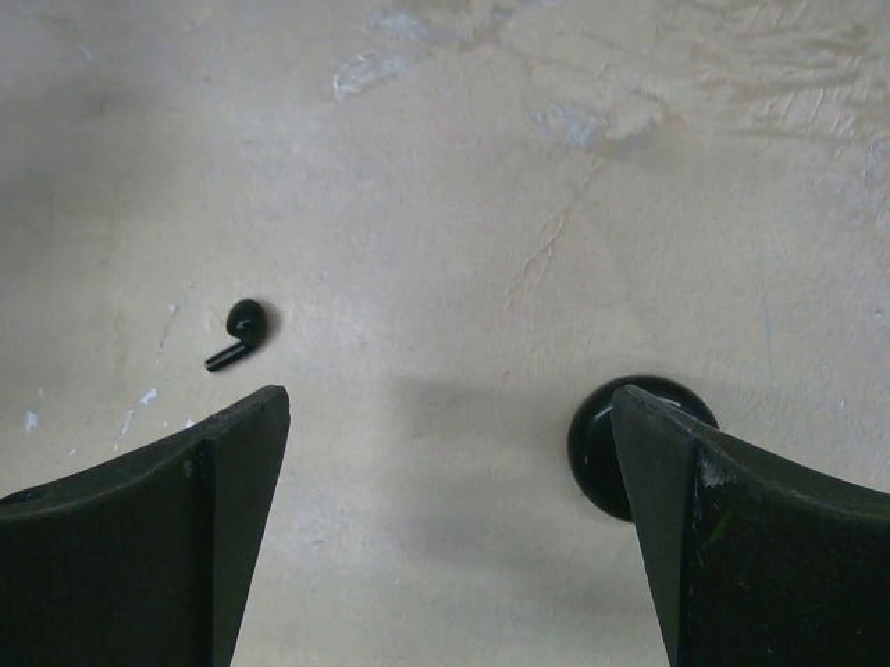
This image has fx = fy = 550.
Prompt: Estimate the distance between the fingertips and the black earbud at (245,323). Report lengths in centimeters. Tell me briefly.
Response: It's 9.3 centimeters.

